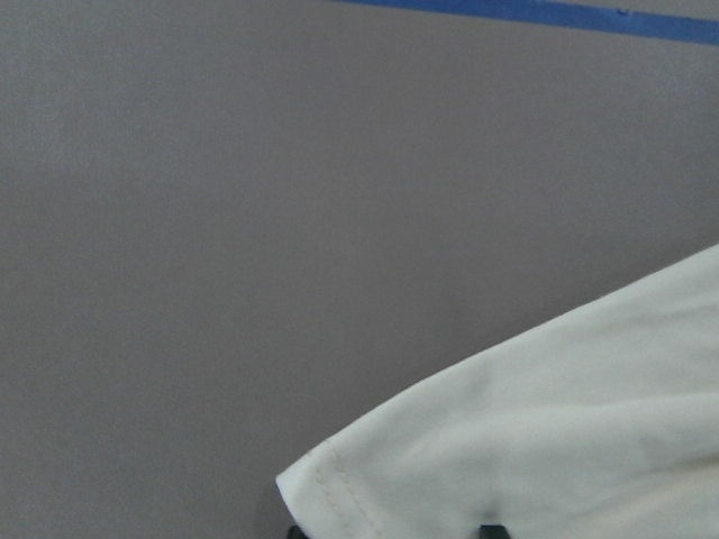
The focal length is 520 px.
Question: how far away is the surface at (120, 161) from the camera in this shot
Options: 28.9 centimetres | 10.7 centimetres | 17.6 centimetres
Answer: 17.6 centimetres

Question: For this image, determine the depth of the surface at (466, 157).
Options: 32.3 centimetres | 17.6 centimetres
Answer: 17.6 centimetres

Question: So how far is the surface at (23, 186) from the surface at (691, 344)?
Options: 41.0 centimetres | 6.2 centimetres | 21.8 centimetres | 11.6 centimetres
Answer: 21.8 centimetres

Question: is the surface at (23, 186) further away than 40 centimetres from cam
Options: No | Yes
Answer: No

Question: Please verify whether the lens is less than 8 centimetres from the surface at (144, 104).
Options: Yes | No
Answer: No

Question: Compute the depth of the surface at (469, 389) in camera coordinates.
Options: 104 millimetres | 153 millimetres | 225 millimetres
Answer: 153 millimetres

